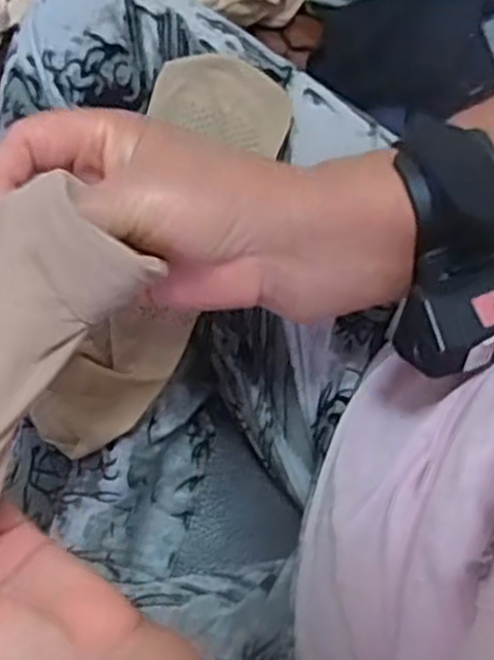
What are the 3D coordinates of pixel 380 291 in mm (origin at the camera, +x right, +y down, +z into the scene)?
(53, -14, 329)

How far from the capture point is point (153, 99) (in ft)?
1.34

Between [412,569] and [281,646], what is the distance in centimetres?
11.1

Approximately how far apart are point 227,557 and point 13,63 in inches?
12.27

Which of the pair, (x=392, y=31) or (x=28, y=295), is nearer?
(x=28, y=295)

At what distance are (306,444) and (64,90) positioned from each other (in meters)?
0.23

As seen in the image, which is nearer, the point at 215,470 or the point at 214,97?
the point at 214,97

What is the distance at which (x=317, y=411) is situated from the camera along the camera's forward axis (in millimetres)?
418

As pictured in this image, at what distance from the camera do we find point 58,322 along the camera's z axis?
0.977ft

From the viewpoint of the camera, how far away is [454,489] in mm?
273

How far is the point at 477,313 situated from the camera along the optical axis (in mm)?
306

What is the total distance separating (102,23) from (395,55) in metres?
0.23

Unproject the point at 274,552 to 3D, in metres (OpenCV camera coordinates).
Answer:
(0.017, 0.141, 0.473)

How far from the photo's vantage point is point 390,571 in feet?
0.96

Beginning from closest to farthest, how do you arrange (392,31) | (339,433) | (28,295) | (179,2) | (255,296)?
(28,295), (255,296), (339,433), (179,2), (392,31)

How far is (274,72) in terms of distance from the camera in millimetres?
445

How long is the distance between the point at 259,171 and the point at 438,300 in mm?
86

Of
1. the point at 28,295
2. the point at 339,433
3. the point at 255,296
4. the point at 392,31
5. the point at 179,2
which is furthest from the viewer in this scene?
the point at 392,31

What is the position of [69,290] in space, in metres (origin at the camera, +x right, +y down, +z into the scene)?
(-0.070, -0.014, 0.296)

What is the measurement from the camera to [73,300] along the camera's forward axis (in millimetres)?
297

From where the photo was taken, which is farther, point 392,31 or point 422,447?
point 392,31

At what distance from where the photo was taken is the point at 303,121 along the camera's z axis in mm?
432

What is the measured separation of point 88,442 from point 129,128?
163 millimetres
